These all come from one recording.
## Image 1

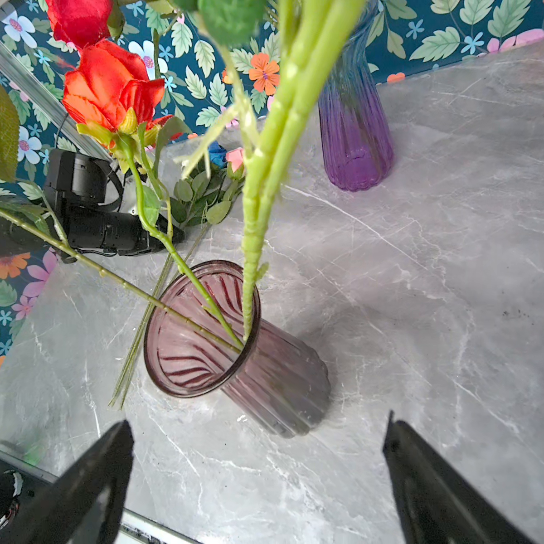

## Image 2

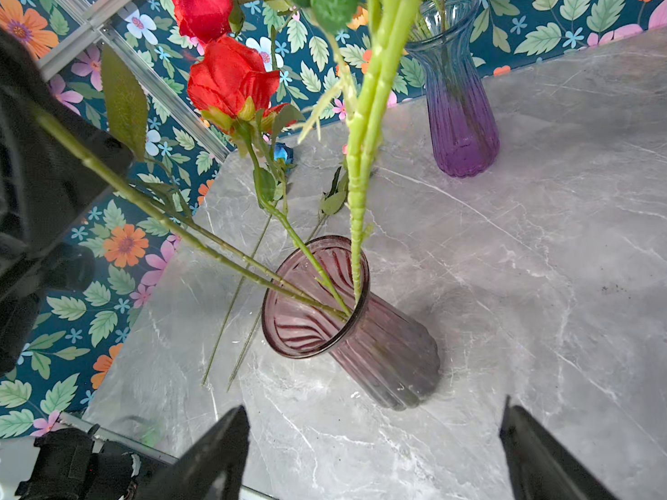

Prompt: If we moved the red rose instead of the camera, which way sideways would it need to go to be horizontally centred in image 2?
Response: right

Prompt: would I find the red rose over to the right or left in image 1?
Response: left

